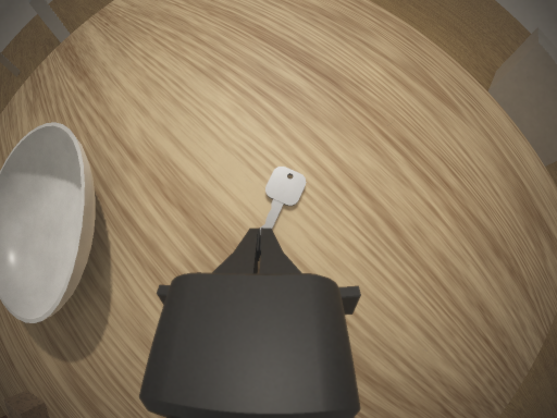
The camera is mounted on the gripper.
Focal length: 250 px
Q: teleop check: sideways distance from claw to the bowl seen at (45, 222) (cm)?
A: left by 19.5 centimeters
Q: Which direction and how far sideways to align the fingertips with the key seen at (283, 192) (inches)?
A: right by 0.5 inches
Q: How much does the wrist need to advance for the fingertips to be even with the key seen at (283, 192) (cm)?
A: 2.4 centimeters
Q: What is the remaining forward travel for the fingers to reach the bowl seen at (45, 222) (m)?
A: 0.006 meters
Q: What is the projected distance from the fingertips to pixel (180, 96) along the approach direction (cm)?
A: 8.9 centimeters
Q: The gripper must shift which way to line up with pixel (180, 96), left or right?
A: left
